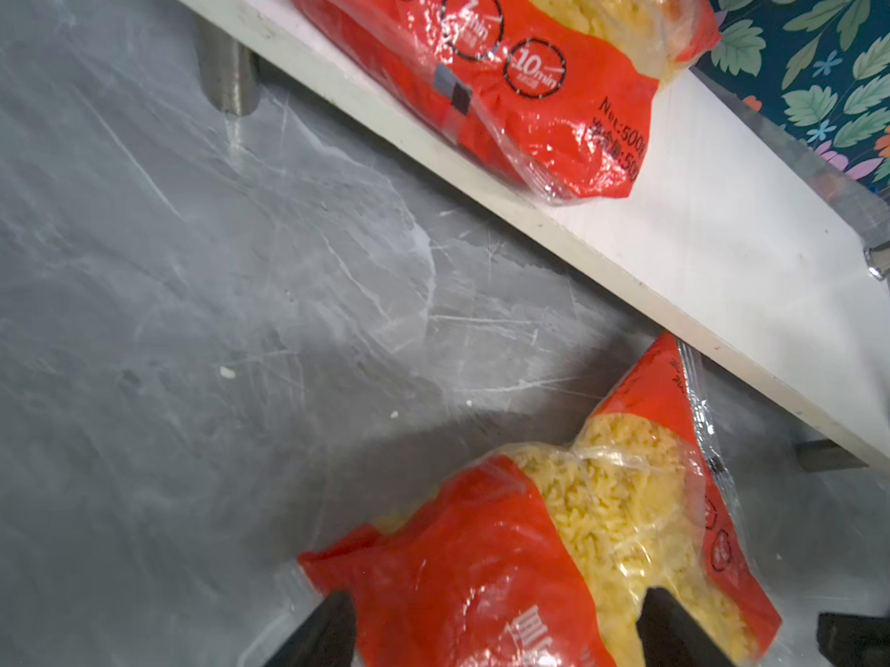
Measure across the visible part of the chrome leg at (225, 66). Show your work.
Physical span ≈ 2.4 cm
Edge pixels: (199, 68), (256, 64)
Apparent span = √((256 − 199)² + (68 − 64)²) = 57 px
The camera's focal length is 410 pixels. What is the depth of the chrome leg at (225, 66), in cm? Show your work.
Depth = focal length × physical span / apparent span = 410 × 2.4 / 57 = 17.3 cm
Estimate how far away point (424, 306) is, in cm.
22.0
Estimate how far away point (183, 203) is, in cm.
18.0
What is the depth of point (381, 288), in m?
0.212
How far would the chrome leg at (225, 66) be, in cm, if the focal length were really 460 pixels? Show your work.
Depth = focal length × physical span / apparent span = 460 × 2.4 / 57 = 19.4 cm
